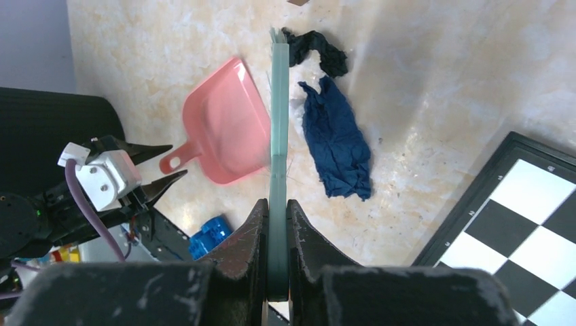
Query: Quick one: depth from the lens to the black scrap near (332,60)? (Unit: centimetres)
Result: 29.2
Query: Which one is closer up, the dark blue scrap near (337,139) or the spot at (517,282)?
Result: spot at (517,282)
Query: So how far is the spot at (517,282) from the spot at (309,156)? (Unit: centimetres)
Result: 21.8
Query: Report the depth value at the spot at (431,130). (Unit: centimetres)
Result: 25.8
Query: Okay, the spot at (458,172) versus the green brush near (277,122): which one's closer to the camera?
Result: green brush near (277,122)
